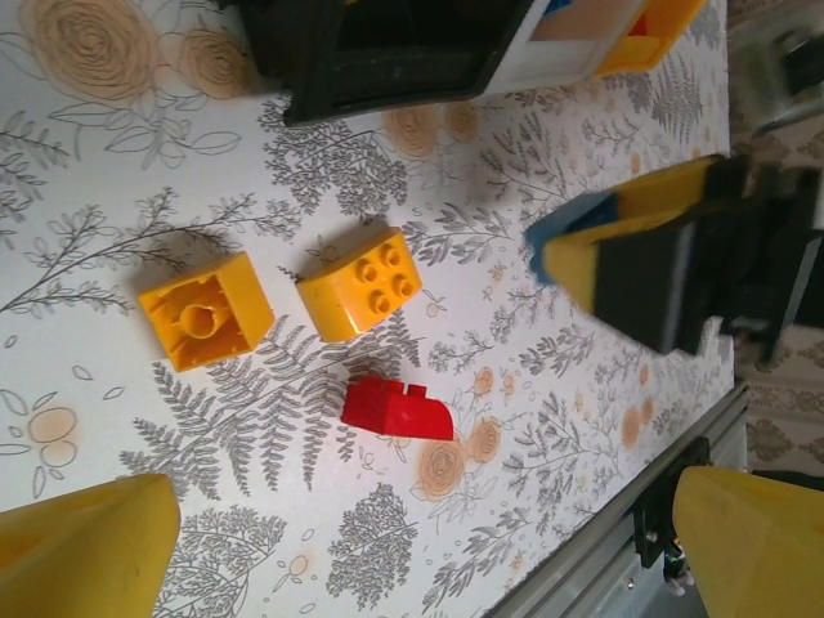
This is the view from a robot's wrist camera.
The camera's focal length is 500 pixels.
Question: If the arm must approach the studded orange brick near 362,285 from the side without crossing over the upturned orange brick near 207,310 in the image, should it come from the left or right? Answer in JSON.
Answer: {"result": "right"}

Question: Viewing this image upside down (turned, not mirrored), which side of the upturned orange brick near 207,310 is the red brick near 395,407 on, right or left? Answer in JSON.
Answer: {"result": "left"}

